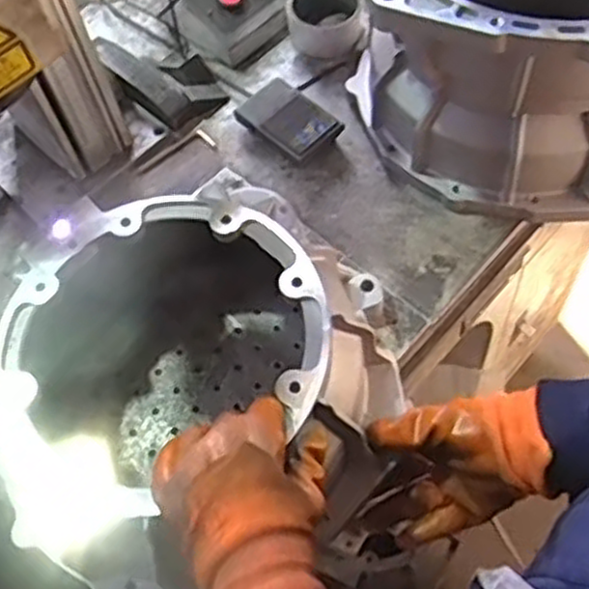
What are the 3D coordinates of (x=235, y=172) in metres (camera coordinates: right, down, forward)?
(-0.062, -0.128, 0.795)

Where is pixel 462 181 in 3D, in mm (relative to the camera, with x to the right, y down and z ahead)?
(165, -111, 741)

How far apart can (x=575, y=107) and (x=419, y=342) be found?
24.6 centimetres

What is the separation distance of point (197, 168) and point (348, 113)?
17.5 centimetres

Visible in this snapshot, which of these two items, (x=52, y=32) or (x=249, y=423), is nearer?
(x=52, y=32)

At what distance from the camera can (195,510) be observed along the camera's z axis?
1.580ft

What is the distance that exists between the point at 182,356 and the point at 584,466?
0.345m

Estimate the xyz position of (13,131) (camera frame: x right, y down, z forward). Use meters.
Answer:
(-0.316, -0.183, 0.846)

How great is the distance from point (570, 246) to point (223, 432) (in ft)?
2.381

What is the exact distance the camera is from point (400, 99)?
28.68 inches

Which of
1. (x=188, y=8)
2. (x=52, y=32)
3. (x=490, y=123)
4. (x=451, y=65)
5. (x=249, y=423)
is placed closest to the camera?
(x=52, y=32)

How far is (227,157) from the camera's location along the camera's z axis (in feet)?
2.668

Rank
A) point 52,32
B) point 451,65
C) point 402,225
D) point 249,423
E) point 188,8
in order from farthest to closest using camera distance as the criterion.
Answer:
point 188,8 > point 402,225 > point 451,65 > point 249,423 > point 52,32

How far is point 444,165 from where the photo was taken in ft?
2.420

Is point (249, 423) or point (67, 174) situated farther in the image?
point (67, 174)

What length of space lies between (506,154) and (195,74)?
14.32 inches

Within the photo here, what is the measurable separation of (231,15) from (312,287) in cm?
43.1

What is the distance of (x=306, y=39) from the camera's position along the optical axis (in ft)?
2.866

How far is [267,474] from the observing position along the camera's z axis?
0.474 metres

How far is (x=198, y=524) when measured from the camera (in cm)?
48.1

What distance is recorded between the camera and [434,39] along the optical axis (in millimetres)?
557

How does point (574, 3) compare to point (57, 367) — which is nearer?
point (57, 367)

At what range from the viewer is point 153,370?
0.700 meters
